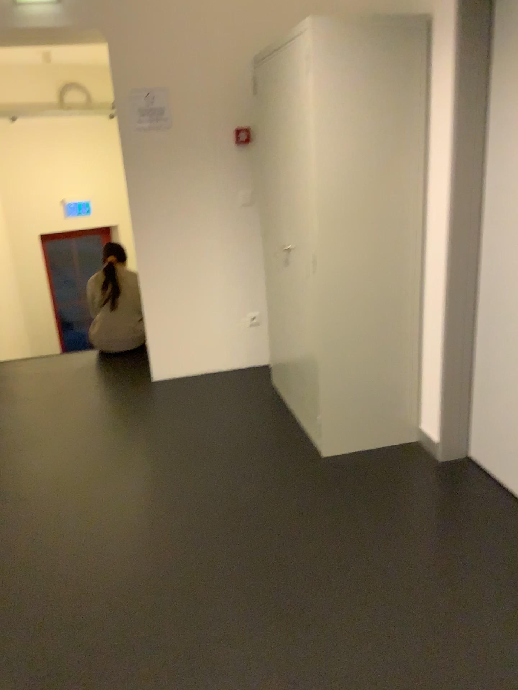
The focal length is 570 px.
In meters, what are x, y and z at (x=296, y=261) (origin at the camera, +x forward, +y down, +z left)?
(2.68, -0.35, -0.18)

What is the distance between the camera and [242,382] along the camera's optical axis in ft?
12.5

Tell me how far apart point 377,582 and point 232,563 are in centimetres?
52

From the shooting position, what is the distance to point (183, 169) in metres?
3.54

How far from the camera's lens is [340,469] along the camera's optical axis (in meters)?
2.69

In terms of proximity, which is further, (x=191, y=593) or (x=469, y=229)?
(x=469, y=229)

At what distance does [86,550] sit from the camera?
2227 millimetres

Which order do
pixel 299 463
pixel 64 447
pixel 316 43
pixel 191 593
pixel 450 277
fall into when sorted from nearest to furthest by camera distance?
pixel 191 593 → pixel 316 43 → pixel 450 277 → pixel 299 463 → pixel 64 447

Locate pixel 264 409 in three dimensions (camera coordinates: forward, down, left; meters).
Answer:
(3.38, 0.43, -0.04)

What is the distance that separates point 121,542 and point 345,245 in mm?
1536

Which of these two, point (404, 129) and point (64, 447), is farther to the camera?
point (64, 447)

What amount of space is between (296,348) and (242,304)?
1.11m

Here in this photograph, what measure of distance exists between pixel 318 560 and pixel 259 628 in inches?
14.4

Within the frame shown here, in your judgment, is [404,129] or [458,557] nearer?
[458,557]

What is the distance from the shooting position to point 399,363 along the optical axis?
2768 millimetres

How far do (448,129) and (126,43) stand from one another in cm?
199

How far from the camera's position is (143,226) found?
3.58m

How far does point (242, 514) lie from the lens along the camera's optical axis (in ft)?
7.84

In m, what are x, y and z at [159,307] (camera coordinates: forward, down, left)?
(3.74, -0.20, 0.64)

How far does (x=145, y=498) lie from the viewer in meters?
2.55

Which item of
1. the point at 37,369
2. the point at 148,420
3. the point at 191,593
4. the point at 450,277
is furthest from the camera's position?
the point at 37,369

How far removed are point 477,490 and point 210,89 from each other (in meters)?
2.66

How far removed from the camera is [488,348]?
7.74 feet
